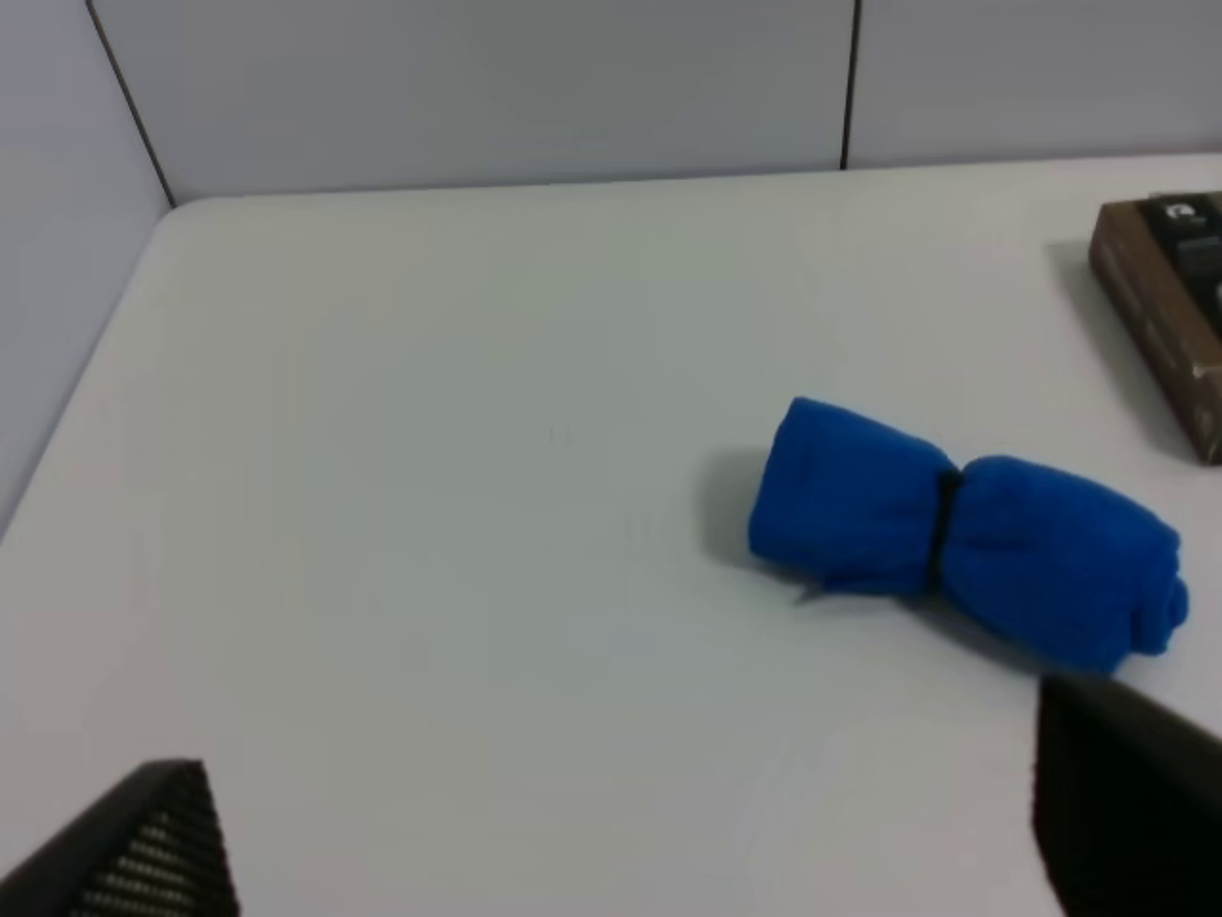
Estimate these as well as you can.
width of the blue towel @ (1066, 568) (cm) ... 6
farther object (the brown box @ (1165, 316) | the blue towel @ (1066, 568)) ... brown box
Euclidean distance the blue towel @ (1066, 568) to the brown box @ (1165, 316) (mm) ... 168
